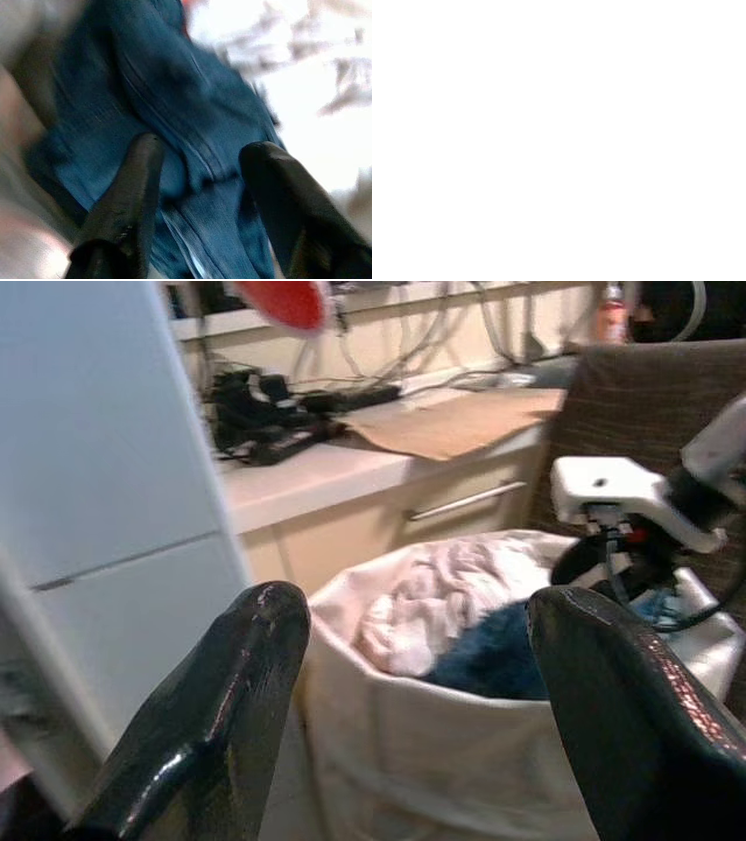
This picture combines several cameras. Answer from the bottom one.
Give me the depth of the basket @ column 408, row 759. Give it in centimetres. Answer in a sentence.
The camera is 36.0 cm from the basket @ column 408, row 759.
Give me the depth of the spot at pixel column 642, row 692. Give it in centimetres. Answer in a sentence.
The camera is 6.4 cm from the spot at pixel column 642, row 692.
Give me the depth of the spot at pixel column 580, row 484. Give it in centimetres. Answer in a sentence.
The camera is 29.6 cm from the spot at pixel column 580, row 484.
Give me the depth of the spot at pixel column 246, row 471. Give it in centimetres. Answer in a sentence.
The camera is 71.1 cm from the spot at pixel column 246, row 471.
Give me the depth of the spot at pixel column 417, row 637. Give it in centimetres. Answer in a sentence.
The camera is 51.3 cm from the spot at pixel column 417, row 637.
